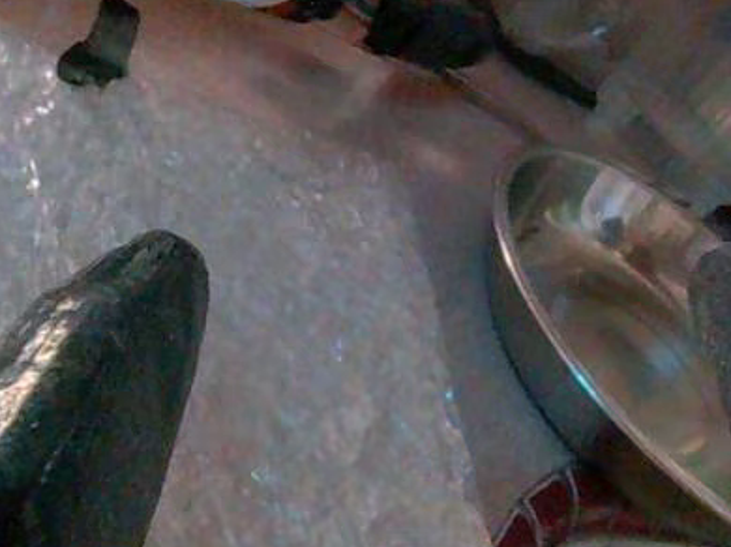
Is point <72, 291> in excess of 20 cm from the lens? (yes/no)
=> no
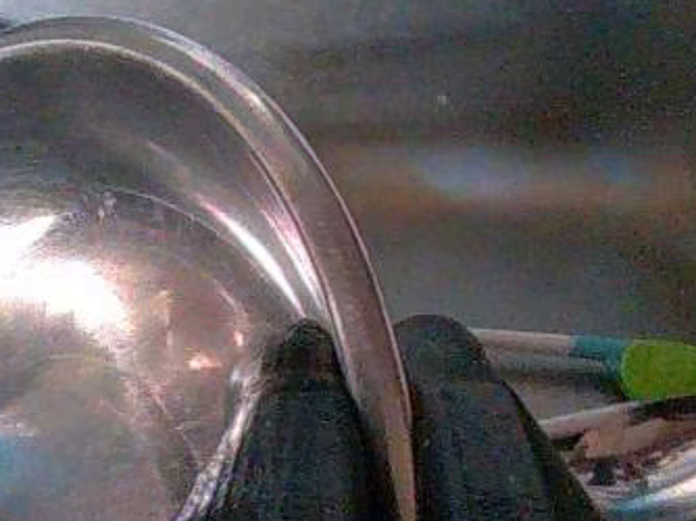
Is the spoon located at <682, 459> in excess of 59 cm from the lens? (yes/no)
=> no
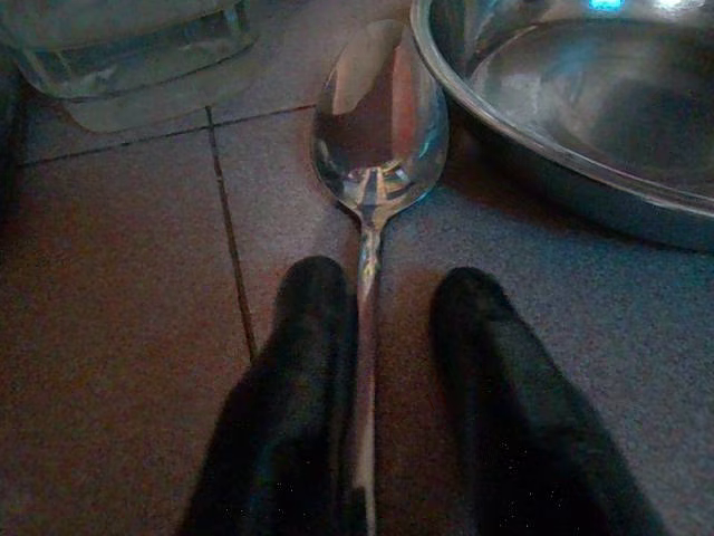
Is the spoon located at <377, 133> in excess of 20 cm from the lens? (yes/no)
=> no
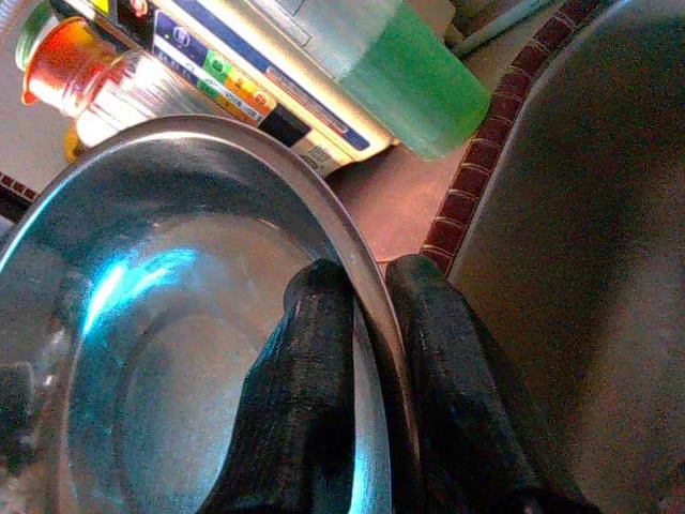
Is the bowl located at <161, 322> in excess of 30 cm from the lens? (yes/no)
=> no
